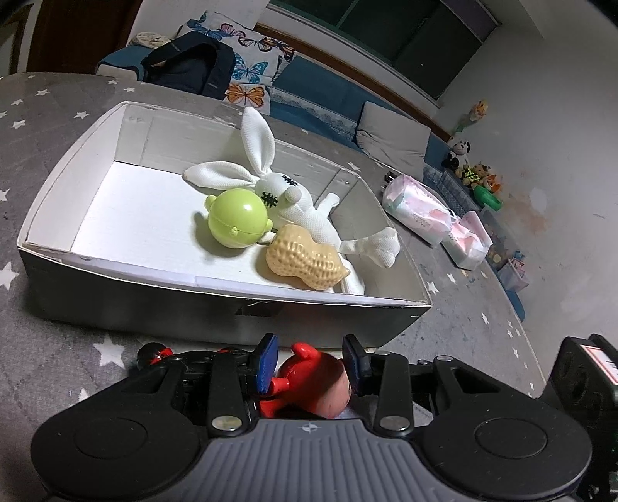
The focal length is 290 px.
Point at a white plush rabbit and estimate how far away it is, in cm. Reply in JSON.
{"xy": [294, 201], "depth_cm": 25.6}
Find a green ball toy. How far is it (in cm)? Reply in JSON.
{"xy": [238, 218], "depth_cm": 21.1}
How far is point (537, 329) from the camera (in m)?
1.557
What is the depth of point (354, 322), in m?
0.197
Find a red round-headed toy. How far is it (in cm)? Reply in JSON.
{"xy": [309, 379], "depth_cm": 14.7}
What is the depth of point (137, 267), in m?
0.115
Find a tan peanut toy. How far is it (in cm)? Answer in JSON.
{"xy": [305, 263], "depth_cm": 23.1}
